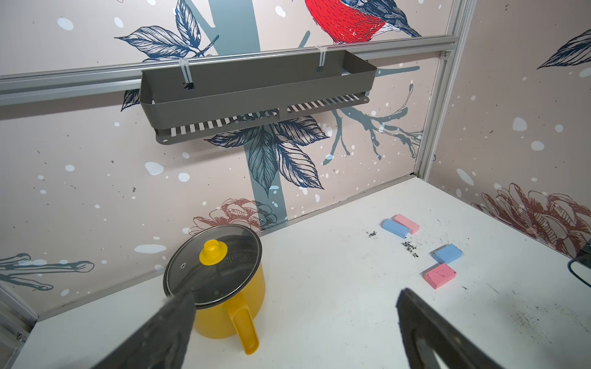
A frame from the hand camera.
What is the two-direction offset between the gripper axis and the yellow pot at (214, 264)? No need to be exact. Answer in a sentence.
Aligning the claw with the yellow pot at (214, 264) in the end effector's frame takes 5 inches left and 8 inches down.

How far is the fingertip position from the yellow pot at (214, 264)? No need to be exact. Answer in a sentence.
The yellow pot at (214, 264) sits 12 inches from the gripper's fingertips.

